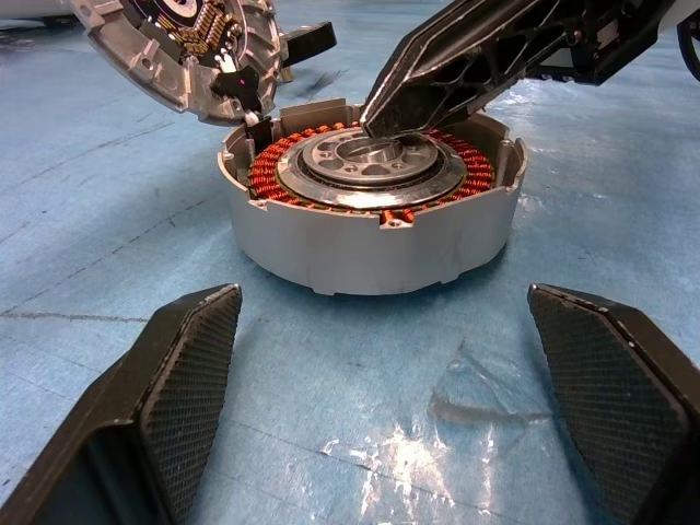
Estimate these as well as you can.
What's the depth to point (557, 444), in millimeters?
91 mm

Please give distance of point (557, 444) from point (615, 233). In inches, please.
3.7 in

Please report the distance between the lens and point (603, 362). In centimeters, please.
7.3 cm

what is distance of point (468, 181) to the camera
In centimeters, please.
12.4 cm

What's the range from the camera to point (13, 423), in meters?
0.096 m

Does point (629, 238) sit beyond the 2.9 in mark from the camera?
Yes

